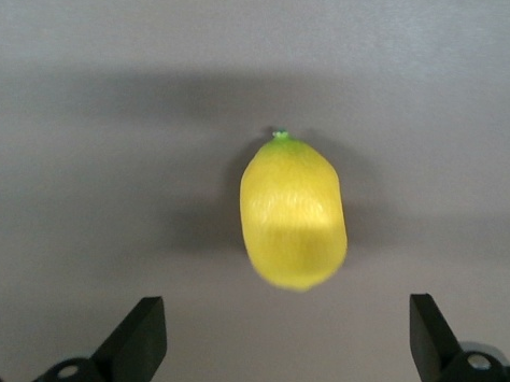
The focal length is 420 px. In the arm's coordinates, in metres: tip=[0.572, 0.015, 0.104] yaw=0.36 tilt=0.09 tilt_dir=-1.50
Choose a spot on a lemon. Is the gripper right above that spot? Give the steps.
Lemon: at (289, 200)
Going straight down, the gripper lands at: (295, 248)
Offset right in the picture ≈ -0.003 m
Offset up in the picture ≈ 0.024 m
Picture right, in the arm's axes = (cos(yaw), sin(yaw)) = (cos(0.36), sin(0.36)) = (0.936, 0.352)
Picture up, in the arm's axes = (-sin(yaw), cos(yaw)) = (-0.352, 0.936)
Move = offset right · picture right + offset up · picture up = -0.003 · (0.936, 0.352) + 0.024 · (-0.352, 0.936) = (-0.011, 0.021) m
New position = tip + move = (0.572, 0.015) + (-0.011, 0.021) = (0.561, 0.036) m
Length of the move = √((-0.011)² + 0.021²) = 0.024 m
Lined up (within 0.02 m)? 0.024 ≥ 0.02, so no
